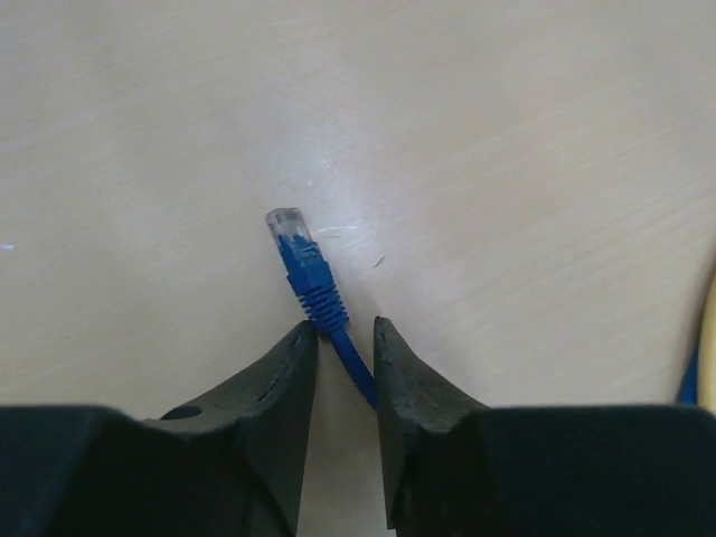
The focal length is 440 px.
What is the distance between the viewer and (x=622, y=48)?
15.9 centimetres

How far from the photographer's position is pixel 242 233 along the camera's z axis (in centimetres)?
15.3

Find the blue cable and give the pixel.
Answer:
(359,365)

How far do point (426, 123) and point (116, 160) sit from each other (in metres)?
0.110

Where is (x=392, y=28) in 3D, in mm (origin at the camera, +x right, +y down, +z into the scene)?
(12, -88, 158)

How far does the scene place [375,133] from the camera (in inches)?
6.13

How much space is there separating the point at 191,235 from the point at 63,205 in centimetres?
4.7

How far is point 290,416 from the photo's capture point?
3.67 inches

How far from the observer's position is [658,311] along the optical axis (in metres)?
0.152

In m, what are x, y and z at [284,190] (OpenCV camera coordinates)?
(-0.026, -0.028, 0.154)

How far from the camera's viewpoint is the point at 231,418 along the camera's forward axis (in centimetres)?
6.9

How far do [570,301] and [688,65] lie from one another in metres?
0.097

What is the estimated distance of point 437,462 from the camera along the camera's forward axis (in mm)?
46

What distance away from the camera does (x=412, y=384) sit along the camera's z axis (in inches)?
3.51

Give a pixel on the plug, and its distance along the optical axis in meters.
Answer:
(300, 260), 0.137 meters

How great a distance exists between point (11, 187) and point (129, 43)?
0.066 m
